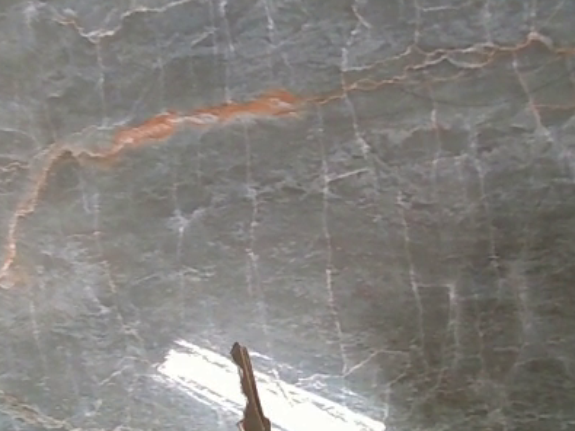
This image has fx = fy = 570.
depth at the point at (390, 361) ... 12.3 cm
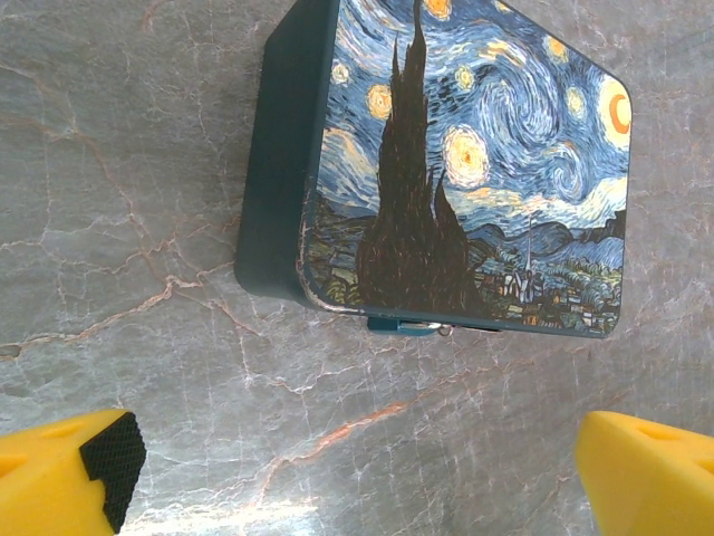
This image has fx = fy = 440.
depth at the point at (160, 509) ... 17.4 cm
